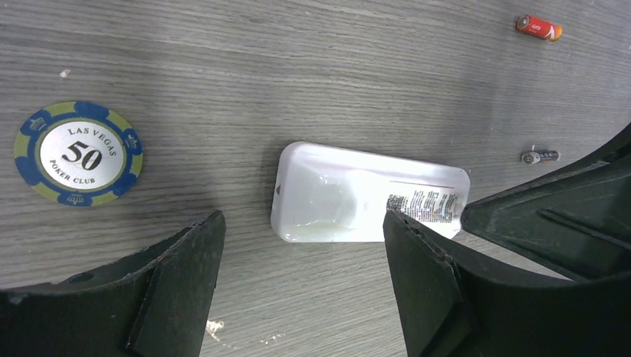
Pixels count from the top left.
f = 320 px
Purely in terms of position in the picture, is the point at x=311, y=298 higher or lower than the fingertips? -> Lower.
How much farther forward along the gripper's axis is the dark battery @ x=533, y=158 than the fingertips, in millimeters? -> Approximately 94 mm.
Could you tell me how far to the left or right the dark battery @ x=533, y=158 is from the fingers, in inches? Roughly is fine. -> 7 in right.
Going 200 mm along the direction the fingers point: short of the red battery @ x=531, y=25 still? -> No.
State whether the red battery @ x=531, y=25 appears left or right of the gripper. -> Right.
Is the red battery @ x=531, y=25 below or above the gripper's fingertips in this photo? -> Above.
